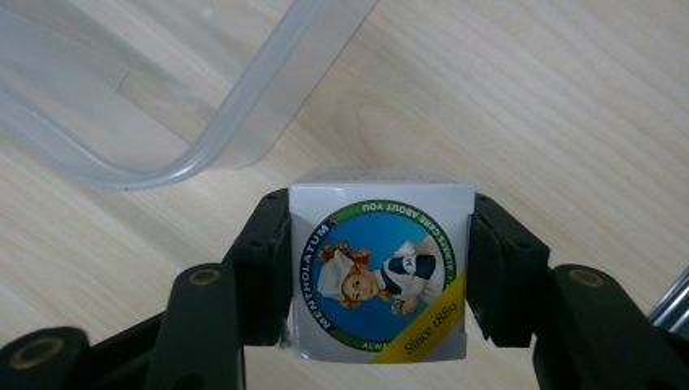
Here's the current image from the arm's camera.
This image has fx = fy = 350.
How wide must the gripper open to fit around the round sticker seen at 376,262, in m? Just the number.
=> 0.036
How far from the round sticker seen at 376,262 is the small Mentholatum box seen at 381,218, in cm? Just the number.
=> 1.0
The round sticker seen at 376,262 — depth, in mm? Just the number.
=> 81
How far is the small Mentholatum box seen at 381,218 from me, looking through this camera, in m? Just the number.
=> 0.080
